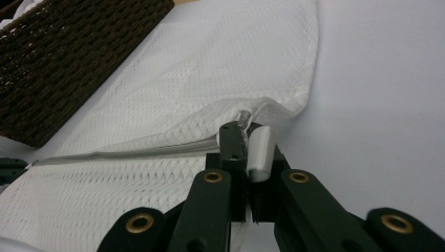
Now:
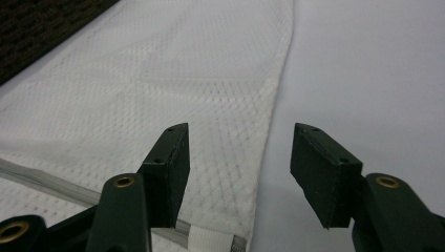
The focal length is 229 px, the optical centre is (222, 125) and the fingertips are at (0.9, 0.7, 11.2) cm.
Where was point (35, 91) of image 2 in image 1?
[99, 119]
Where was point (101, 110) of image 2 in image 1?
[154, 130]
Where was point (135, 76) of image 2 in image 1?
[179, 97]
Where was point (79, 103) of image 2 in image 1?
[135, 125]
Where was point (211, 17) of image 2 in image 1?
[239, 33]
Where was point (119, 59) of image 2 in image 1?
[162, 83]
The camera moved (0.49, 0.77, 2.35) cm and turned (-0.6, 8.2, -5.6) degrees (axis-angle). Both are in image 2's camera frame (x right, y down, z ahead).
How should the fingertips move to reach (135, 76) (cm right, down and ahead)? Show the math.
Same point in image 1: (179, 97)
Lens distortion: small
Corrected for the turn = (179, 97) rotated by (0.6, -8.2, 5.6) degrees = (147, 88)
Parallax in x = 147 − 135 = 12 px
Pixels from centre = 147 − 222 = -75 px
Depth = (focal length × move right − pixels from centre × move ahead) / parallax = (229 × 0.49 − (-75) × 2.35) / 12 = (112.21 − (-176.25)) / 12 = 288.46 / 12 = 24.0 cm
Right of the camera = (x − centre x) × depth / focal length = (135 − 222) × 24.0 / 229 = -9.1 cm
Down from the camera = (y − centre y) × depth / focal length = (76 − 125) × 24.0 / 229 = -5.1 cm
Offset = (right, down, depth) − fingertips = (-9.1, -5.1, 24.0) − (0.9, 0.7, 11.2) = (-10.0, -5.8, 12.8) cm
Between the fingers? no
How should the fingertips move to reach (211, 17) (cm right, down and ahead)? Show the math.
Same point in image 1: (239, 33)
Lens distortion: small
Corrected for the turn = (239, 33) rotated by (0.6, -8.2, 5.6) degrees = (215, 31)
Parallax in y = 31 − 17 = 14 px
Pixels from centre = 31 − 125 = -94 px
Depth = (focal length × move down − pixels from centre × move ahead) / parallax = (229 × 0.77 − (-94) × 2.35) / 14 = (176.33 − (-220.9)) / 14 = 397.23 / 14 = 28.4 cm
Right of the camera = (x − centre x) × depth / focal length = (211 − 222) × 28.4 / 229 = -1.4 cm
Down from the camera = (y − centre y) × depth / focal length = (17 − 125) × 28.4 / 229 = -13.4 cm
Offset = (right, down, depth) − fingertips = (-1.4, -13.4, 28.4) − (0.9, 0.7, 11.2) = (-2.3, -14.1, 17.2) cm
Between the fingers? no
